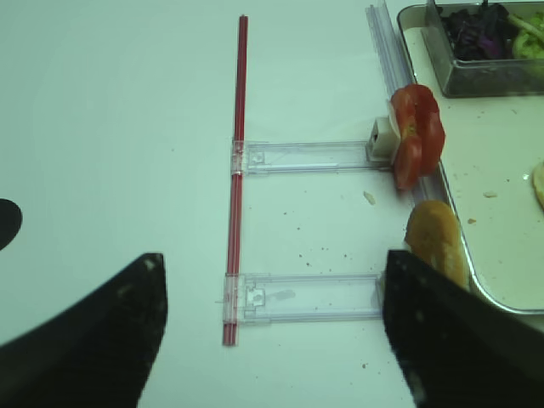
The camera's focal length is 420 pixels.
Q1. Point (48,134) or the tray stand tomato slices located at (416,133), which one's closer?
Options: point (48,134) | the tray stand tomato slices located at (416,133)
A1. the tray stand tomato slices located at (416,133)

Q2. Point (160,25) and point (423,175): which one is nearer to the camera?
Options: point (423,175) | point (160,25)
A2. point (423,175)

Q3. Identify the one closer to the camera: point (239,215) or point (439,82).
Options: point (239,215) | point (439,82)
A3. point (239,215)

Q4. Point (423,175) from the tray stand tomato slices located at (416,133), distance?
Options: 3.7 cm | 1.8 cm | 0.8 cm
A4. 3.7 cm

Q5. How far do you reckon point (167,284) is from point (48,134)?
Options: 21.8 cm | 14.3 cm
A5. 21.8 cm

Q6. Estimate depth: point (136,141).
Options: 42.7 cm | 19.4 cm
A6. 42.7 cm

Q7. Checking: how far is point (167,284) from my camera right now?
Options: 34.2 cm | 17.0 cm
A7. 34.2 cm

